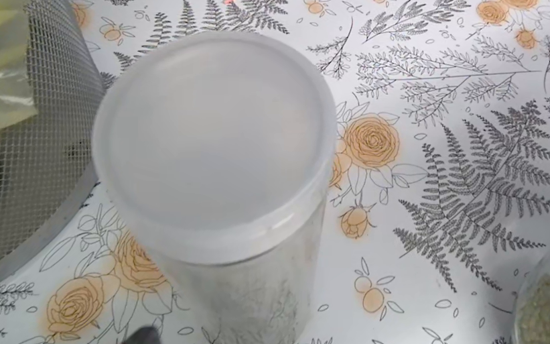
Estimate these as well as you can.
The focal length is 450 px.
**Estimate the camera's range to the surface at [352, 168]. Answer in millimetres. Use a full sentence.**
The surface at [352, 168] sits 306 millimetres from the camera.

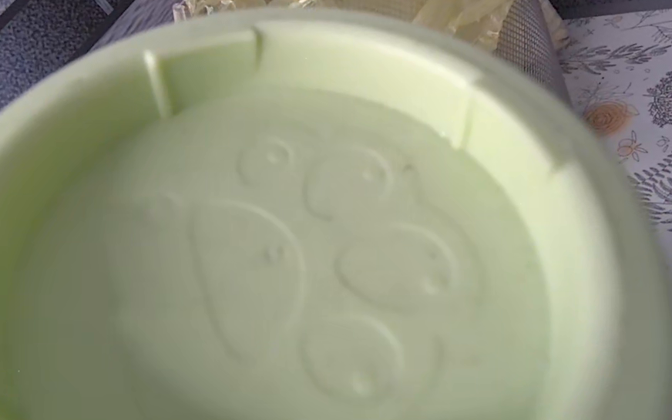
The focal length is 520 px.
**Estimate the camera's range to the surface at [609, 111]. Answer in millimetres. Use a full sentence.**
The surface at [609, 111] sits 476 millimetres from the camera.

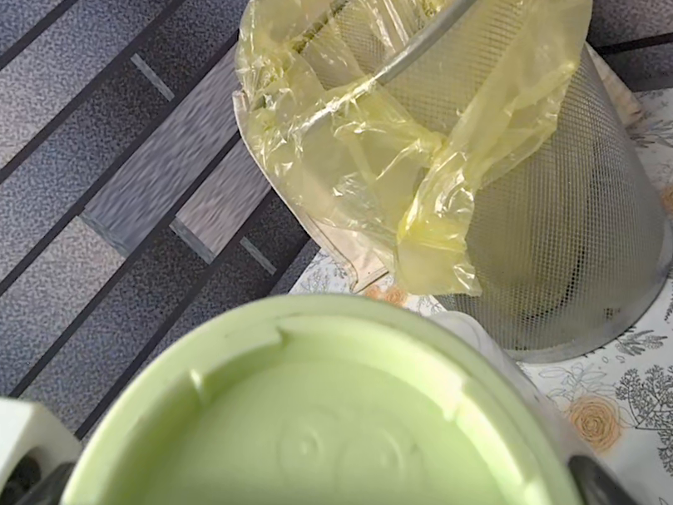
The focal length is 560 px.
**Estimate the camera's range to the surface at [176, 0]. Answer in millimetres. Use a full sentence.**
The surface at [176, 0] sits 702 millimetres from the camera.

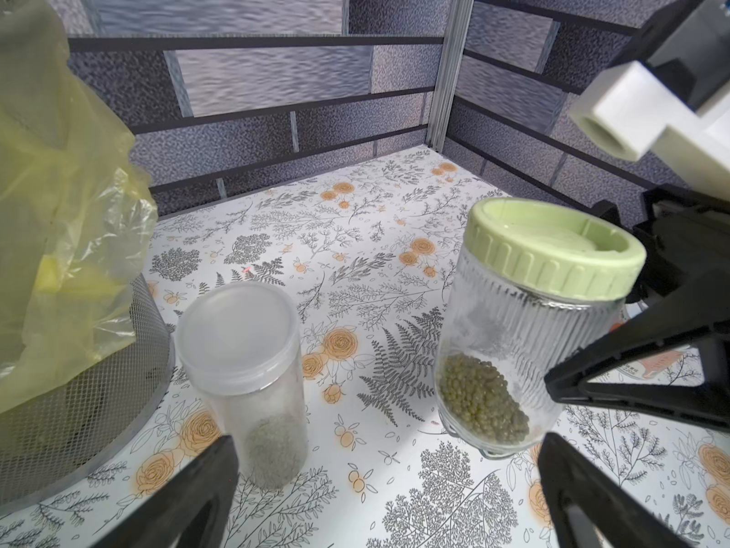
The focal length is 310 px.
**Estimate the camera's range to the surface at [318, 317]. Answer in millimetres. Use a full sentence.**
The surface at [318, 317] sits 384 millimetres from the camera.

